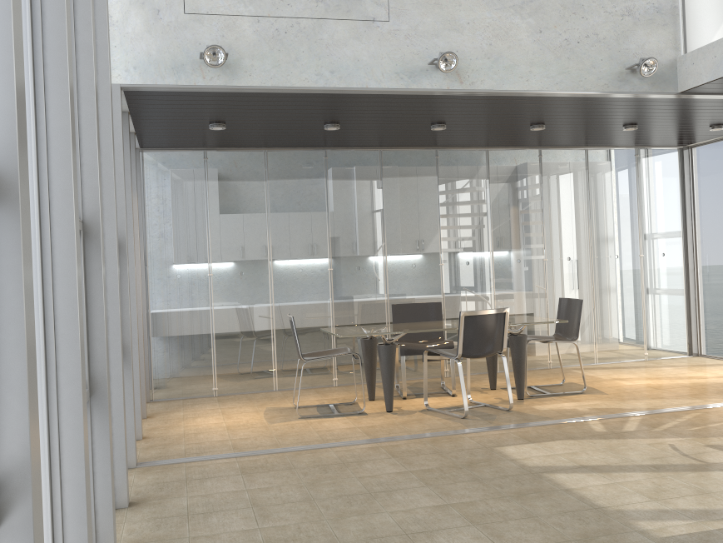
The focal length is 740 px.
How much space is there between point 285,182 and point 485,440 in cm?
395

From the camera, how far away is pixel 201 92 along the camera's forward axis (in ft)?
18.1

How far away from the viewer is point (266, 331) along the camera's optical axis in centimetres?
819

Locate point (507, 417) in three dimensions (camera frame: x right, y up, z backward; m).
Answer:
(1.24, -1.25, -6.32)

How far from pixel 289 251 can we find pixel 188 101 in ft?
9.12

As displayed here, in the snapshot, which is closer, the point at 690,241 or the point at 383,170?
the point at 383,170

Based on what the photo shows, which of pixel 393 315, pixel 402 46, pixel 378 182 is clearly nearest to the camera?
pixel 402 46

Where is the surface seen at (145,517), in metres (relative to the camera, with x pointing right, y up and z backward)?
(-1.20, -1.37, -4.12)

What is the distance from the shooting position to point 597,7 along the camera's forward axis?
6096mm

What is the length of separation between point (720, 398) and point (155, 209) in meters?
5.89

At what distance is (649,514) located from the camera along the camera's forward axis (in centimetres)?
383

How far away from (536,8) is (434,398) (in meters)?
3.73

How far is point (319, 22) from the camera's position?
5.52m

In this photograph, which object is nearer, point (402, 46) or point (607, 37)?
point (402, 46)

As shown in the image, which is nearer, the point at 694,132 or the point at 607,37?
the point at 607,37

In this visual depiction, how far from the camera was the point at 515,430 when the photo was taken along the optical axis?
5.81 meters

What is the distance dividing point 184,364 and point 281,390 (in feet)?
3.62

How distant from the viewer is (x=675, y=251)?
9.46 m

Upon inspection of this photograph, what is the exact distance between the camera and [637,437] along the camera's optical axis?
5.43 metres

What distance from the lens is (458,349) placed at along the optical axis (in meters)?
6.35

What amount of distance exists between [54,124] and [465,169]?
6686 millimetres

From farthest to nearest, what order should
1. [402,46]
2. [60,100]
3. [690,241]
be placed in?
[690,241] → [402,46] → [60,100]

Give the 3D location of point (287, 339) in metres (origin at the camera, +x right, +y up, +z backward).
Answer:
(-0.83, -0.76, -8.24)
